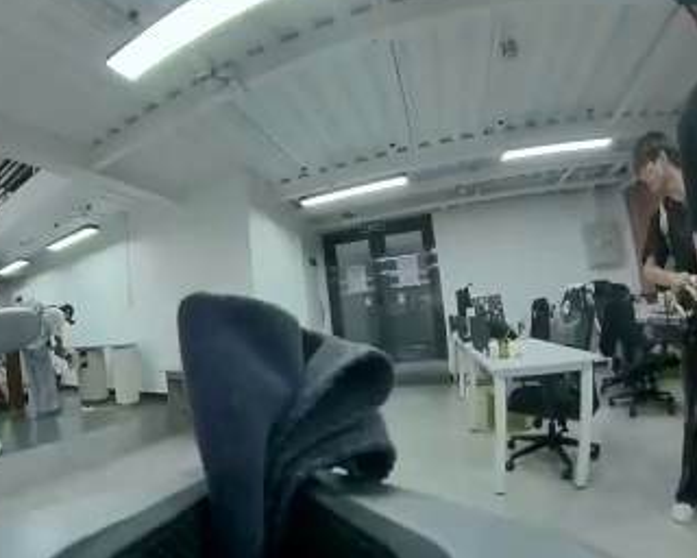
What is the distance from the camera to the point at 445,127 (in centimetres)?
336.2

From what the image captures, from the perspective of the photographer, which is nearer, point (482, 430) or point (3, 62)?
point (3, 62)

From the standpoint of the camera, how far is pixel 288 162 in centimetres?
358.6

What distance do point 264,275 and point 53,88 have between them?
262.4 centimetres

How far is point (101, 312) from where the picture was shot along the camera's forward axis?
3.669 metres

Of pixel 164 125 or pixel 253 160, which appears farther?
pixel 253 160

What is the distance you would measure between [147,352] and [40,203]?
2211 mm

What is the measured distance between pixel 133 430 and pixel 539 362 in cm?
326.9

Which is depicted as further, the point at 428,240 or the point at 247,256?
the point at 428,240

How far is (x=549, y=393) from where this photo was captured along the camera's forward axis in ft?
6.595

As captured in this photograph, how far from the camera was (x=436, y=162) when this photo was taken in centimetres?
367.9

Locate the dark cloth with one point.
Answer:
(258, 461)

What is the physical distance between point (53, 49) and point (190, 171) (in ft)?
6.568

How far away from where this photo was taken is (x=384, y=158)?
12.491 feet

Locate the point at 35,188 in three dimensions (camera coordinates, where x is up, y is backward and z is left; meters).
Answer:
(1.160, -2.591, 3.458)

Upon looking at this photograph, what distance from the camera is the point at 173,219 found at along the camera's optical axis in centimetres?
354.4

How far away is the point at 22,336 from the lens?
13.0cm

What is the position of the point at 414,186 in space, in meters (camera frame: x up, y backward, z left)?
(1.218, -4.410, -0.899)
